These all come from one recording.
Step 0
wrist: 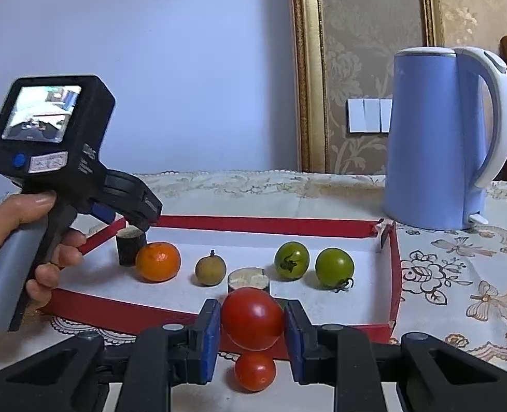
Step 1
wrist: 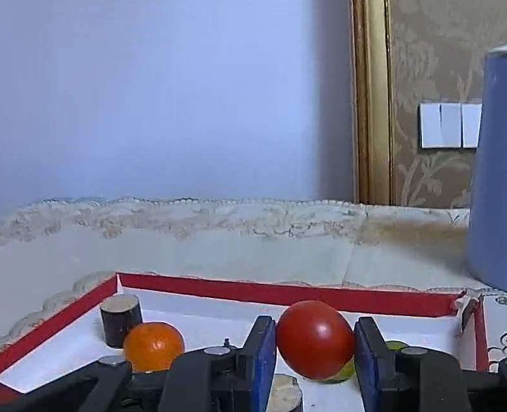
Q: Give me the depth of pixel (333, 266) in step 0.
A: Roughly 330 millimetres.
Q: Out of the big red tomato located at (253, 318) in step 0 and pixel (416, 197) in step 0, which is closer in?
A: That would be the big red tomato located at (253, 318) in step 0.
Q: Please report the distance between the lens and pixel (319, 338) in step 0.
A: 101 millimetres from the camera.
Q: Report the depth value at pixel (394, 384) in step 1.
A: Looks like 93 millimetres.
